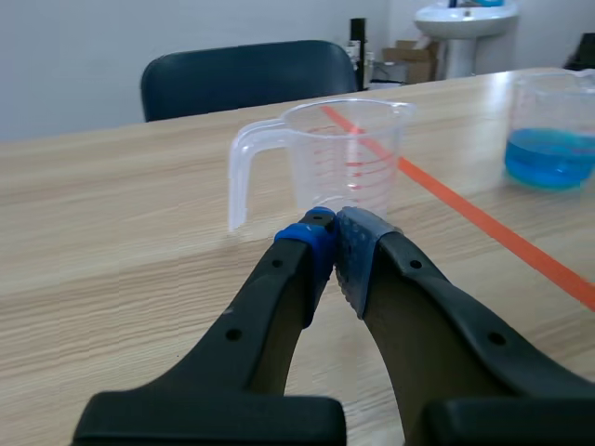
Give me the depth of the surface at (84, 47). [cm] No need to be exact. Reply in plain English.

The photo places the surface at (84, 47) at a depth of 145 cm.

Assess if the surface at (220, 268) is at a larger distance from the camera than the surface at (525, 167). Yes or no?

no

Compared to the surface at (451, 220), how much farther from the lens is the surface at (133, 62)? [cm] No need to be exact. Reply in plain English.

The distance from the camera to the surface at (133, 62) exceeds that to the surface at (451, 220) by 128 cm.

